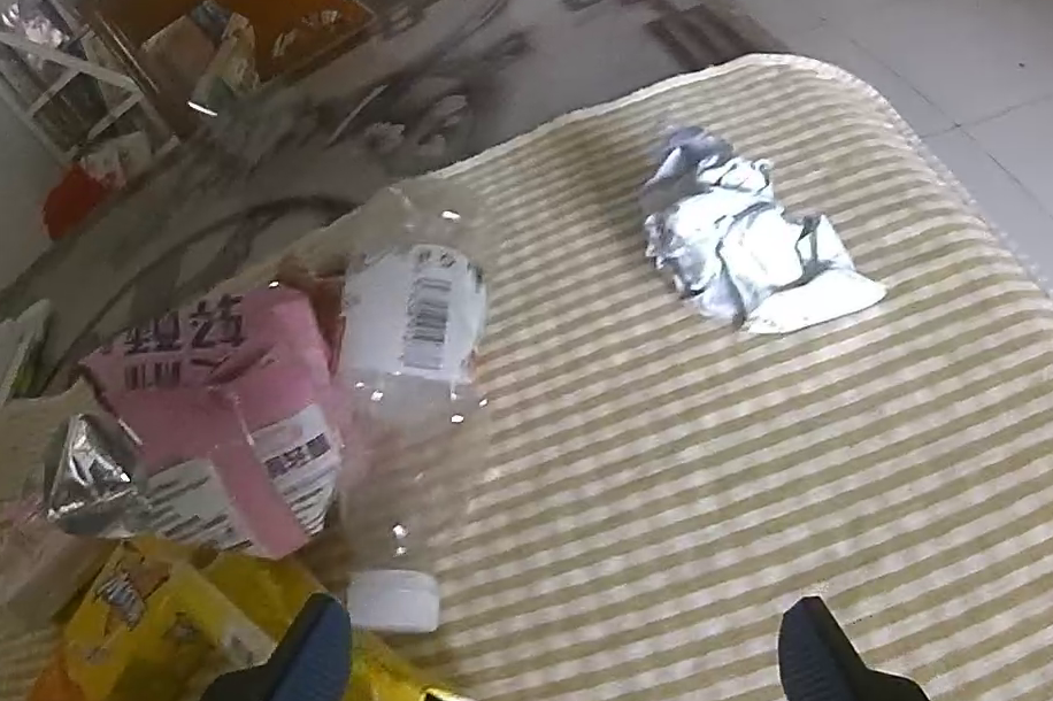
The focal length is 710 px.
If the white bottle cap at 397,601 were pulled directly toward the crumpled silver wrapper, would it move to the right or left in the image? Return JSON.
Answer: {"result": "right"}
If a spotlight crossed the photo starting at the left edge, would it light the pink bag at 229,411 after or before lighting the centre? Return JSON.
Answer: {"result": "before"}
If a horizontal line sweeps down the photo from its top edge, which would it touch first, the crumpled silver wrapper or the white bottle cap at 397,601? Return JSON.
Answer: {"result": "the crumpled silver wrapper"}
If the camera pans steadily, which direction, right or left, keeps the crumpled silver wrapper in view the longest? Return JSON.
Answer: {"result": "right"}
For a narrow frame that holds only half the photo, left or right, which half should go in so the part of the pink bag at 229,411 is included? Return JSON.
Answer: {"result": "left"}
